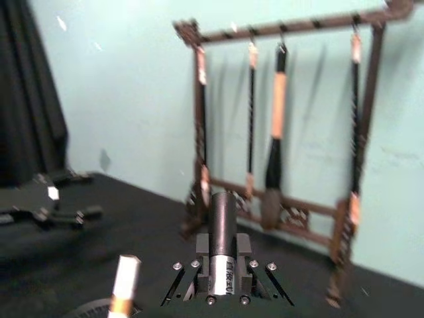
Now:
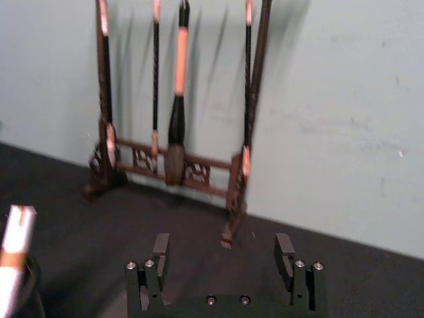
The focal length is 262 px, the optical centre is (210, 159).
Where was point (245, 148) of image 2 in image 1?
[353, 194]
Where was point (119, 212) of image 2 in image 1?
hidden
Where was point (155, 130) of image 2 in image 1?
[250, 173]
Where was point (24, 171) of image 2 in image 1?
[128, 205]
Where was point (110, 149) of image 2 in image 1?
[205, 189]
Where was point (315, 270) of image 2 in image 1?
on the gripper
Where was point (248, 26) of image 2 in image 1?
[355, 63]
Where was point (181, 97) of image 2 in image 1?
[278, 140]
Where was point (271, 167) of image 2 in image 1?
[384, 213]
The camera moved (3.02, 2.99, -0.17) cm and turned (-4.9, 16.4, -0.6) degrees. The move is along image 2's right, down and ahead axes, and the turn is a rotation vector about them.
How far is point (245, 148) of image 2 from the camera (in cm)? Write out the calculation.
Match in image 1: (353, 194)
Lens distortion: small
Without the rotation = (353, 194) rotated by (4.9, -16.4, 0.6) degrees = (266, 170)
Parallax in y = 170 - 148 = 22 px
Pixels from centre = 170 - 159 = 11 px
Depth = (focal length · move down - pixels from centre · move ahead) / parallax = (262 · 2.99 - 11 · (-0.17)) / 22 = (783.38 - (-1.87)) / 22 = 785.25 / 22 = 35.7 cm
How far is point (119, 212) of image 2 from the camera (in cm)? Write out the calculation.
Match in image 1: hidden, so can't triangulate
Depth ≈ 42.6 cm
